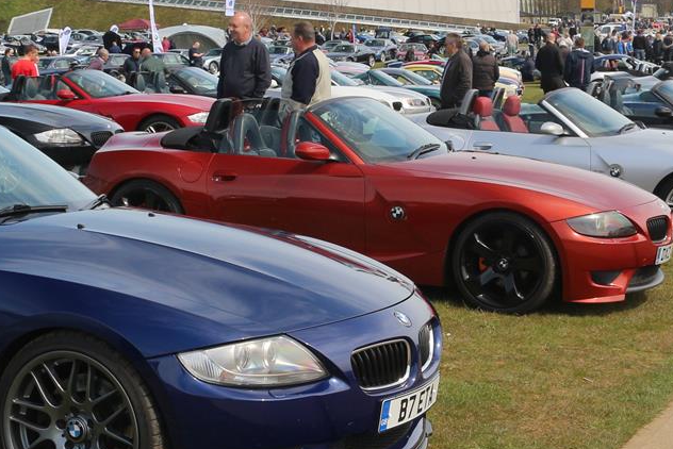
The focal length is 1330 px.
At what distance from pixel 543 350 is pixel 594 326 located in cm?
79

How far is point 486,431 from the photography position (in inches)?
232

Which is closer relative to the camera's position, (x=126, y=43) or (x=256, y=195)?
(x=256, y=195)

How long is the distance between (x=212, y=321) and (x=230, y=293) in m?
0.25

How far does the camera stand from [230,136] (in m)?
9.21

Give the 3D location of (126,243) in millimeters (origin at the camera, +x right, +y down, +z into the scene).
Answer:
(-804, 71, 5070)

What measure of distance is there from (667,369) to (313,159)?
281cm

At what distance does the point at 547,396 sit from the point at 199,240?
217 centimetres

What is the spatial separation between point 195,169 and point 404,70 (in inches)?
1166

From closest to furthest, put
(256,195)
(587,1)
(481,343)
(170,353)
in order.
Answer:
(170,353) < (481,343) < (256,195) < (587,1)

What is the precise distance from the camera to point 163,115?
52.1ft

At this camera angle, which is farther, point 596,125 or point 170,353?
point 596,125

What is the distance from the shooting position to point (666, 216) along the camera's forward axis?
8.81 m

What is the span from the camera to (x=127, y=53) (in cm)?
5220

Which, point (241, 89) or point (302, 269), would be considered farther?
point (241, 89)

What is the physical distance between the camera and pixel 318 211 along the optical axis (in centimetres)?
877

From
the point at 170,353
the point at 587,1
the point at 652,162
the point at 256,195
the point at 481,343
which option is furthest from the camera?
the point at 587,1

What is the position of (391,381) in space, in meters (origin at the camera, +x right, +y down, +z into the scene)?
(0.20, 0.57, 4.80)

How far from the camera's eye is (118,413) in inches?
179

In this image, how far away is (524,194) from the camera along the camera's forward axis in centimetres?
829

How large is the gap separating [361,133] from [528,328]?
1879 millimetres

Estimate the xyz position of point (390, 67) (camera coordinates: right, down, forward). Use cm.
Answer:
(181, -530, 4492)

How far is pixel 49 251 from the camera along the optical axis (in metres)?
4.91
